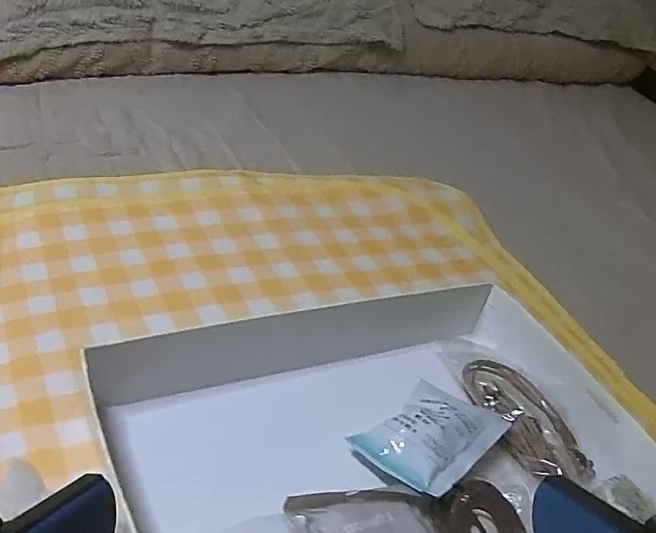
In this photo, of pixel [528, 354] and pixel [207, 154], the one closer to the camera is pixel [528, 354].
The camera is separated from pixel [549, 31] by 1156 mm.
From where the picture was taken, pixel [77, 172] is about 566 mm away.
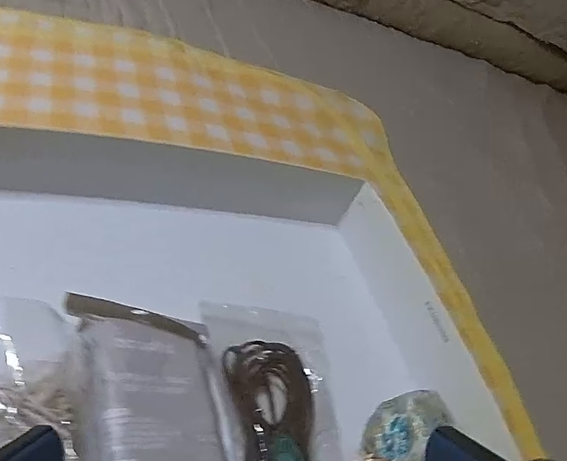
In this photo, of pixel [482, 276] and pixel [554, 242], the one closer to the camera is pixel [482, 276].
The camera is separated from pixel [265, 202] by 413 mm.
From where the picture was taken, pixel [335, 381] is about 338 mm away.
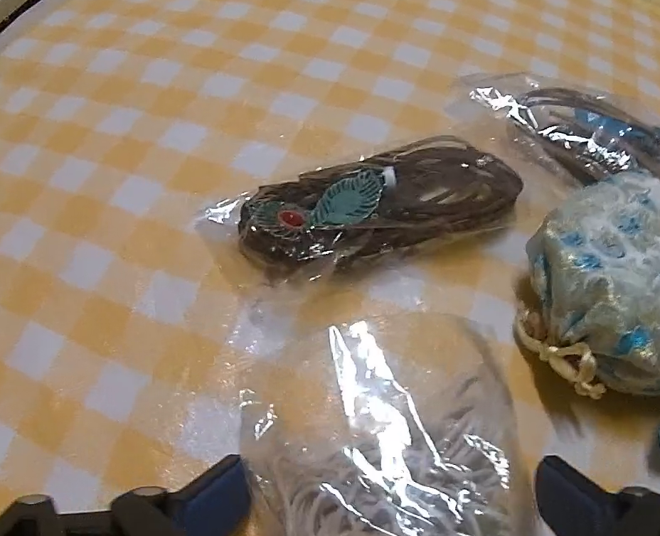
In this photo, of pixel [299, 279] and pixel [310, 493], the one closer to the camera is pixel [310, 493].
The camera is separated from pixel [250, 237] by 196 mm.
From where the picture was taken, pixel [449, 187] is about 212 mm away.
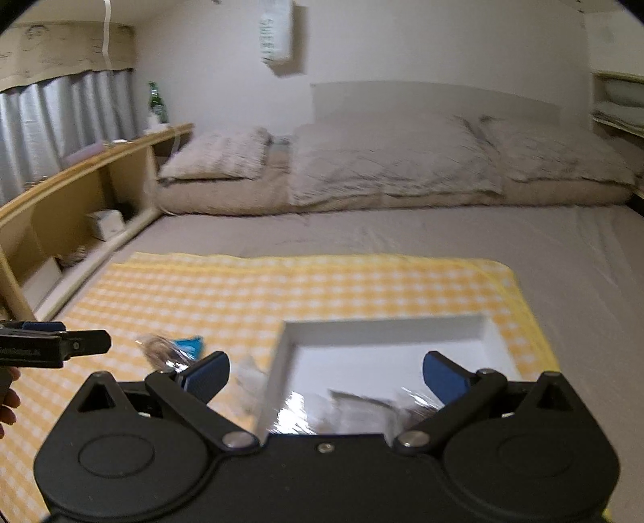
In this photo, of pixel [331, 411] and pixel [93, 155], the one closer to the camera is pixel [331, 411].
The camera is separated from pixel [290, 204] by 903 mm.
From where the picture was taken, pixel [177, 406] is about 65 mm away.
